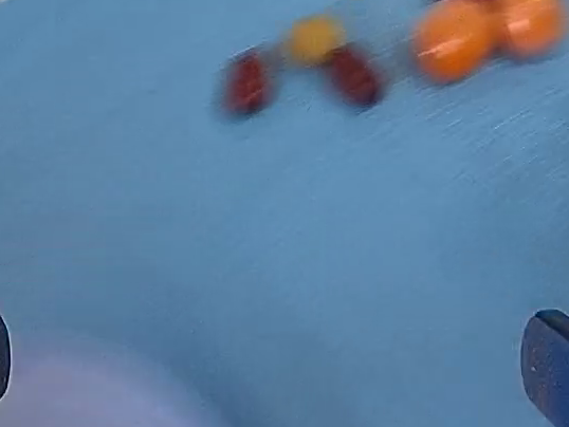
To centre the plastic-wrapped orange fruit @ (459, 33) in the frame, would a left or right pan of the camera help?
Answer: right
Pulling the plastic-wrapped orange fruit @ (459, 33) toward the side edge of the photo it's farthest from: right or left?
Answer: left
